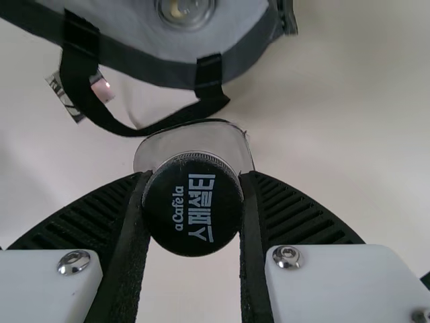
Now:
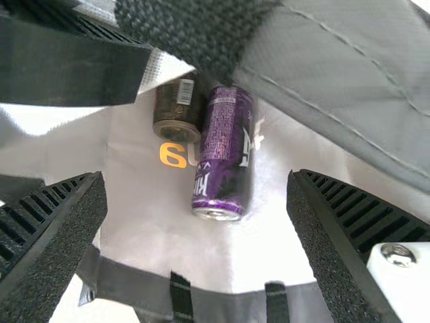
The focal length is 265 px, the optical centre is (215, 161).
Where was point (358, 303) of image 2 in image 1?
on the gripper
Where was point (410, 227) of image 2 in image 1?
on the gripper
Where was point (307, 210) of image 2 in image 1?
on the gripper
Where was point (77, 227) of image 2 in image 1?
on the gripper
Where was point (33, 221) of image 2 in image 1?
on the gripper
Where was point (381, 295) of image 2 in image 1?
on the gripper
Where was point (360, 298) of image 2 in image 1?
on the gripper
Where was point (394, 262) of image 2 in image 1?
on the gripper
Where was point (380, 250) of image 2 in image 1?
on the gripper
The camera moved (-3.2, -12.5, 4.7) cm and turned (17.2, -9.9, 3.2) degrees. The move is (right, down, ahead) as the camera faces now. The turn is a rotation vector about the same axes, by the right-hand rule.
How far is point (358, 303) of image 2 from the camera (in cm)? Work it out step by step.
In image 1: it moves with the camera, so can't triangulate
Depth: about 5.8 cm
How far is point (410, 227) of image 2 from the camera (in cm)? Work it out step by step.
In image 1: it moves with the camera, so can't triangulate
Depth: about 7.2 cm
